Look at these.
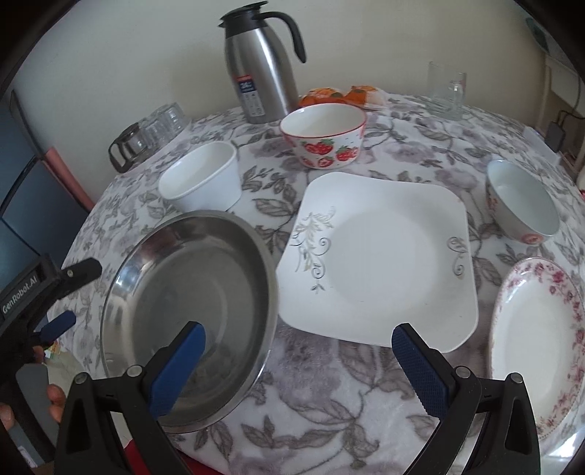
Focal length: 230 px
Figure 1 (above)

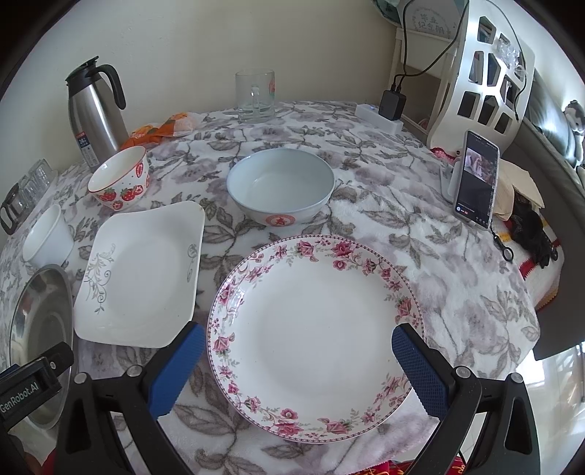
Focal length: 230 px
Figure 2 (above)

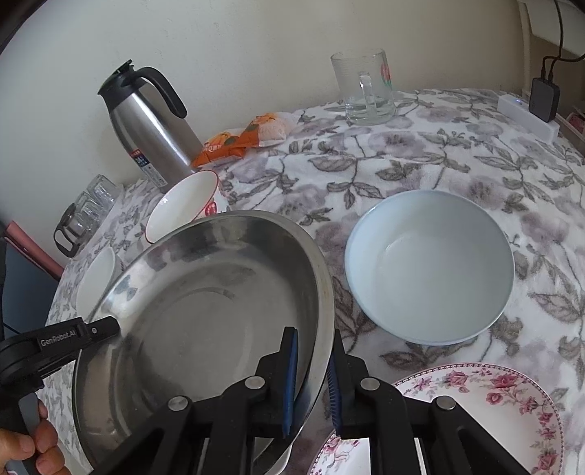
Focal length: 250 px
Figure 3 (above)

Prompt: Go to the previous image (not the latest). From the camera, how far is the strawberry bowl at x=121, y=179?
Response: 0.222 m

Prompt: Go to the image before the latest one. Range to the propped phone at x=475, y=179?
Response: 0.258 m

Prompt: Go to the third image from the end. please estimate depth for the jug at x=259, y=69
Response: 0.309 m

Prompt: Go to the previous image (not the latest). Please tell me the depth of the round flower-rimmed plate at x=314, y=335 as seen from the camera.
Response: 0.188 m

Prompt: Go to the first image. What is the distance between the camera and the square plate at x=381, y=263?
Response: 0.193 m

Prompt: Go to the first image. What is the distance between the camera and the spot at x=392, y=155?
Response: 0.274 m

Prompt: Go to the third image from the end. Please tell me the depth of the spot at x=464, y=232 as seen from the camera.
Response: 0.167 m

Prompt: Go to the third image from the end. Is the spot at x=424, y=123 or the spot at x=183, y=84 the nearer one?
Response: The spot at x=424, y=123

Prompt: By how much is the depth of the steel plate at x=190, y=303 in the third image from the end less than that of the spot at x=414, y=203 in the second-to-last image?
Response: 0.068 m

